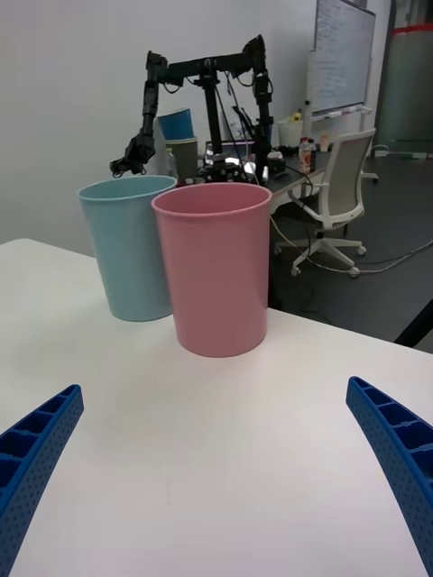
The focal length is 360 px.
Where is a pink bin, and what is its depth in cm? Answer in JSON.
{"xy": [217, 279], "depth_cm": 46.3}
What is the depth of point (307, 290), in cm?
235.8
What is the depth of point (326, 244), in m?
2.598
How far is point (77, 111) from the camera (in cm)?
168.4
